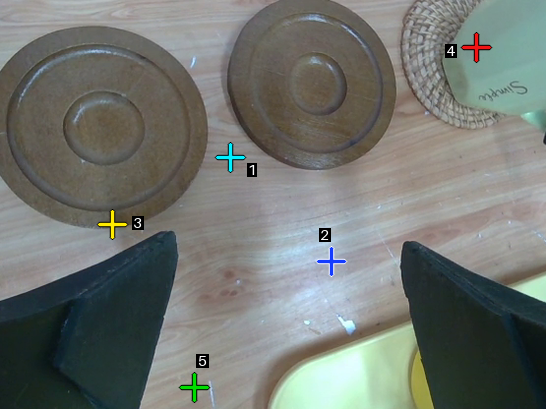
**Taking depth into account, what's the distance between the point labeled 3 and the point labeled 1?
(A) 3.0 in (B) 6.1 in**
A

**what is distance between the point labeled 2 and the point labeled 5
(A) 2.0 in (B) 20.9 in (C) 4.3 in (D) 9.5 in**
C

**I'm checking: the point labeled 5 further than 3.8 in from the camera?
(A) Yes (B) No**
A

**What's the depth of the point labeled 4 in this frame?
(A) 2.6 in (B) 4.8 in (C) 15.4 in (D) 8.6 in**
D

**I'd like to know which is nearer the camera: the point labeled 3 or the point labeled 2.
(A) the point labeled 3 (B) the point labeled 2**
A

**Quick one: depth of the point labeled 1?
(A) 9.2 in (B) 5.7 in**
A

